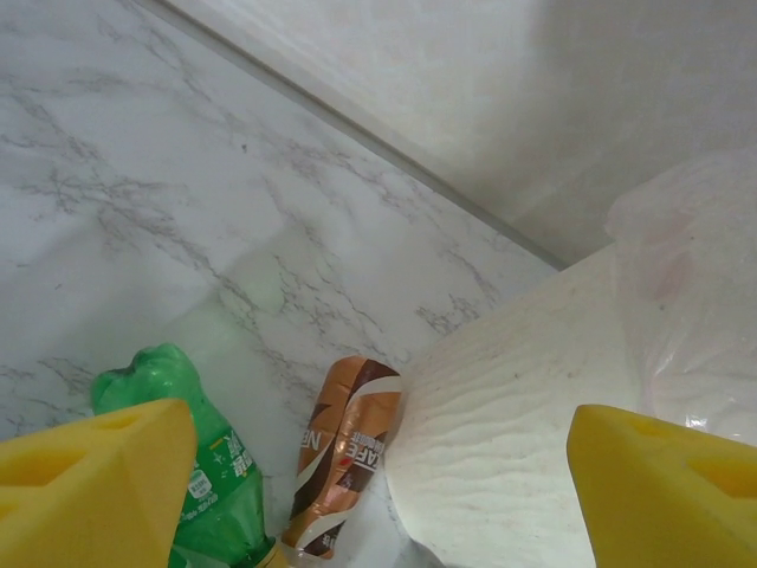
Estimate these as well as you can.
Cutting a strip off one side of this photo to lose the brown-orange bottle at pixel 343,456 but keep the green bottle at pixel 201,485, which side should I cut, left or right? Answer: right
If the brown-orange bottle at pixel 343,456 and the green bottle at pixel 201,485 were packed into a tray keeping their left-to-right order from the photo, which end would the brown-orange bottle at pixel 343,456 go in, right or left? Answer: right
